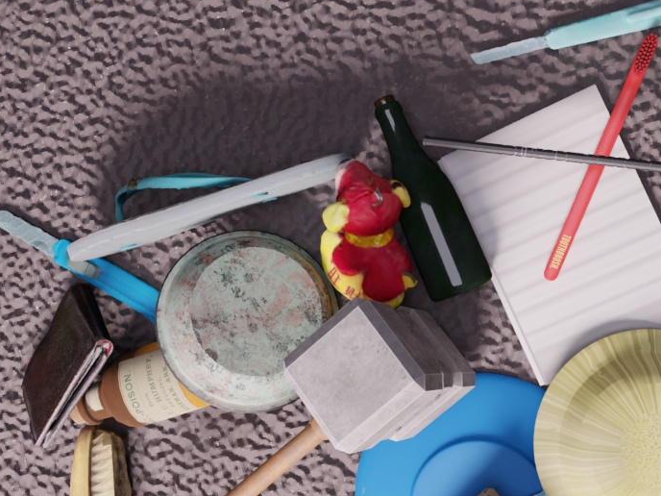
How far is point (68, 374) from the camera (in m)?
0.773
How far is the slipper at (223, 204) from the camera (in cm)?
74.5
